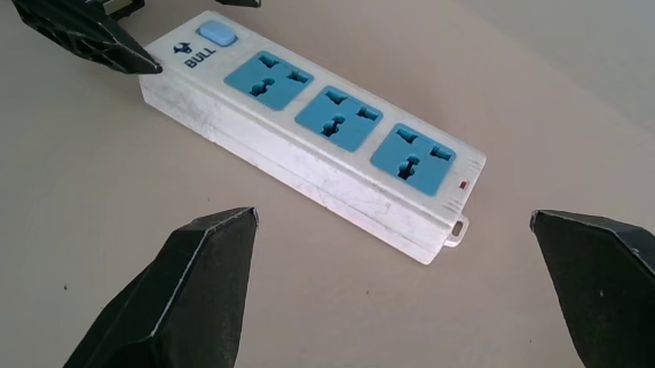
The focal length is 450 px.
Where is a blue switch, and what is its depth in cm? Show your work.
Position in the image: (218, 32)
Edge pixels: (203, 25), (235, 41)
Apparent span = √((235 − 203)² + (41 − 25)²) = 36 px
Physical span ≈ 2.0 cm
Depth = focal length × physical span ÷ apparent span = 450 × 2.0 ÷ 36 = 25.0 cm
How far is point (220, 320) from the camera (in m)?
0.08
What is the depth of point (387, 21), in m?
0.37
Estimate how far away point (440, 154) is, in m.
0.23
